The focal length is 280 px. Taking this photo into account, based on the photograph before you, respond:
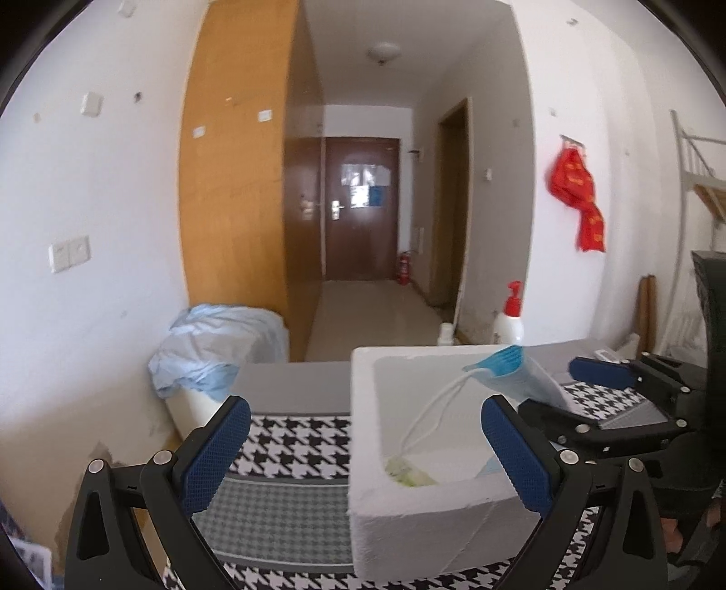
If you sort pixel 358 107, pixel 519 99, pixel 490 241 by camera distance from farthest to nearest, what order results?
pixel 358 107, pixel 490 241, pixel 519 99

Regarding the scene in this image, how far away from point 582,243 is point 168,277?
2251mm

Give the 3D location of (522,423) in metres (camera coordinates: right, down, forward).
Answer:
(0.057, 0.039, 0.083)

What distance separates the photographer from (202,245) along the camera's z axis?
123.7cm

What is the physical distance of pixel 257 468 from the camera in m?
0.30

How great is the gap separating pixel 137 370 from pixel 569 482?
129.5cm

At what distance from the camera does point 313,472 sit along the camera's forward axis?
303 mm

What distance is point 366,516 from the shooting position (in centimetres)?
10.8

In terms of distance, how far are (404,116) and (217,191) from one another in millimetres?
3207

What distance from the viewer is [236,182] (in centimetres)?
113.9

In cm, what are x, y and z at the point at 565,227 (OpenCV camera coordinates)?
(114.0, -50.1, 123.2)

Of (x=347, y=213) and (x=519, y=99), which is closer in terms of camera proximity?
(x=519, y=99)

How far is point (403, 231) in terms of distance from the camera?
12.365 ft

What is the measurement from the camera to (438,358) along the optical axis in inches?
10.17

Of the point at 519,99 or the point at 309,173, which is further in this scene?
the point at 309,173

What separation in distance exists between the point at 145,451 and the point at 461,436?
1237 millimetres

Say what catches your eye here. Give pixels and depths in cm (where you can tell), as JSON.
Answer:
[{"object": "mask", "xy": [517, 377]}, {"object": "houndstooth cloth", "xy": [291, 449], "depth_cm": 33.5}, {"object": "box", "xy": [409, 513], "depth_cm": 10.8}]

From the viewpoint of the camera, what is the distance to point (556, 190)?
1.10m
